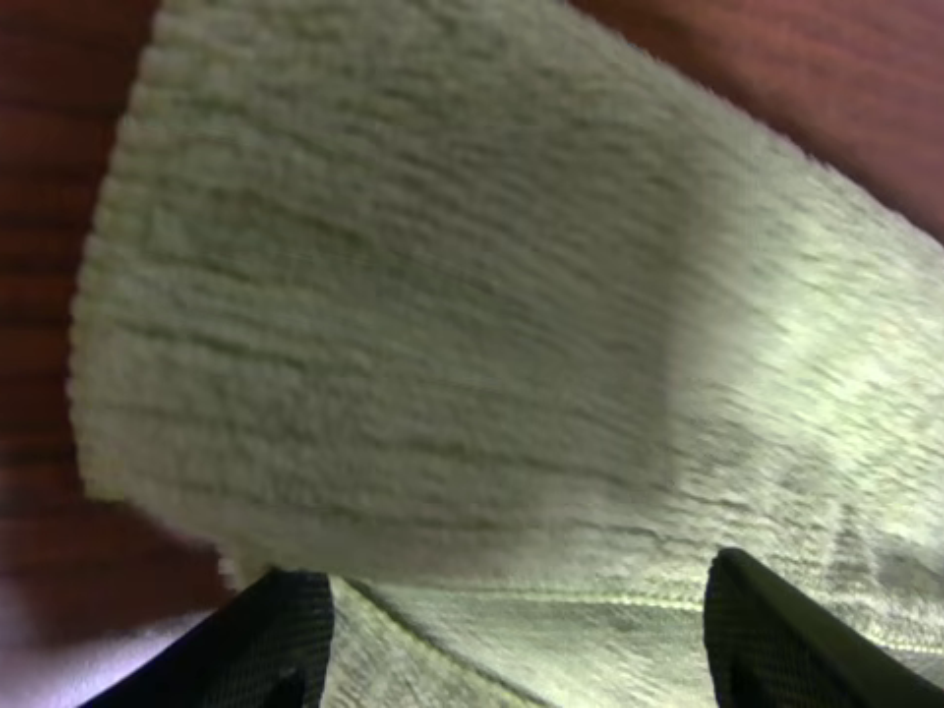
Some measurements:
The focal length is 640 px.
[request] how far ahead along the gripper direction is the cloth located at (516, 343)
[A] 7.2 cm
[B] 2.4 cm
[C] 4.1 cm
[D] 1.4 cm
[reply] B
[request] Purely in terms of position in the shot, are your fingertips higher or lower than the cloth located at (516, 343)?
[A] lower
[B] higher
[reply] A
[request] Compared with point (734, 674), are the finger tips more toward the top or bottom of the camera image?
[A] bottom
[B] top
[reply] B
